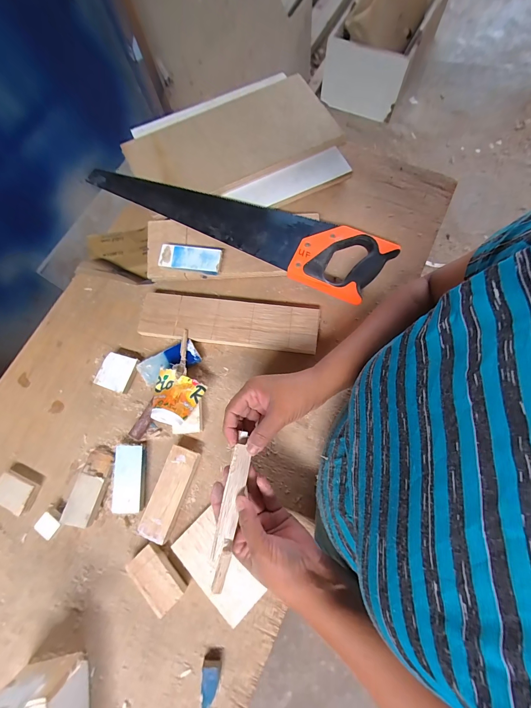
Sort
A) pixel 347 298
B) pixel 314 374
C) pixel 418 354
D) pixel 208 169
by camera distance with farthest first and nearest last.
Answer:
pixel 208 169 → pixel 347 298 → pixel 314 374 → pixel 418 354

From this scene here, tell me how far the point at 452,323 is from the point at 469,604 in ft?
0.584

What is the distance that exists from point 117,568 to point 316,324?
0.429 meters

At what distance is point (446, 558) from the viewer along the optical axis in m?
0.180

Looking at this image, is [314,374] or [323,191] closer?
[314,374]

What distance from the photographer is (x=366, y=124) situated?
1.619 metres

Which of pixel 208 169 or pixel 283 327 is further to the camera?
pixel 208 169

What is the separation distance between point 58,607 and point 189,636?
0.567 ft

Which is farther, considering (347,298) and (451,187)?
(451,187)

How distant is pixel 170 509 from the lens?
1.287ft

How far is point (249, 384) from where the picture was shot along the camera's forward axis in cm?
35.3

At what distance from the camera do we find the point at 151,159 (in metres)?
0.526

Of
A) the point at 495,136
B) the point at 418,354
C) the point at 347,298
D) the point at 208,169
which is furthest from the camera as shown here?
the point at 495,136

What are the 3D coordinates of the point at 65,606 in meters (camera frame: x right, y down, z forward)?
(-0.256, 0.322, 0.380)

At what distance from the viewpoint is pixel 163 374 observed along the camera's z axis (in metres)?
0.418

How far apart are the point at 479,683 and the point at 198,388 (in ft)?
1.172

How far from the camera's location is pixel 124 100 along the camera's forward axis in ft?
2.651

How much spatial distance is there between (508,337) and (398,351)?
0.279 feet

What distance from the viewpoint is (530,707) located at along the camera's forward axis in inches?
5.41

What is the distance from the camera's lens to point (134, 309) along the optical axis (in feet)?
1.625

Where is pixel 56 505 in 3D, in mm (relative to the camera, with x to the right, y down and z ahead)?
(-289, 210, 412)

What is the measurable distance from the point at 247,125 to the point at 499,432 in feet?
2.029

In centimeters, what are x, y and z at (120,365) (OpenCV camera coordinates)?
(-22.0, 1.7, 45.0)
